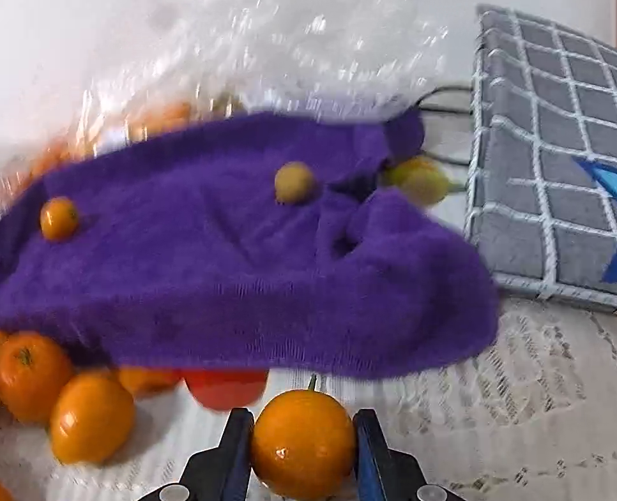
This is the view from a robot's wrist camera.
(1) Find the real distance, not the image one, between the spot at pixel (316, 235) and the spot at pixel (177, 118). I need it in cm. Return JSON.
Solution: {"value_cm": 26.8}
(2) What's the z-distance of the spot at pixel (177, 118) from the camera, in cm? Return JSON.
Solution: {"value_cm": 37.8}
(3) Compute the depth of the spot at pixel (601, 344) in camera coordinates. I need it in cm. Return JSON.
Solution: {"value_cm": 12.8}
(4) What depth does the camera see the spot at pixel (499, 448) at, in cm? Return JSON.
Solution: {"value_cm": 10.8}
